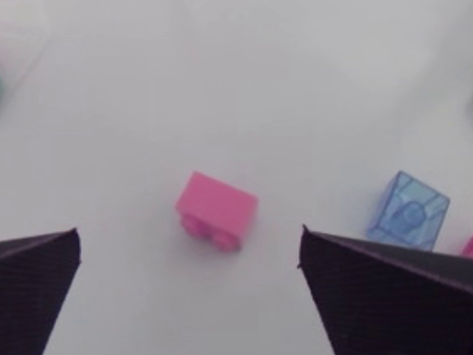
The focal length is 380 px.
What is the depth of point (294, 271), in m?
0.173
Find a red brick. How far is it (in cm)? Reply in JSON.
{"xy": [217, 210], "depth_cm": 16.1}
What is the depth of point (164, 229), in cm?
19.1
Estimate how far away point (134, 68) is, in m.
0.238
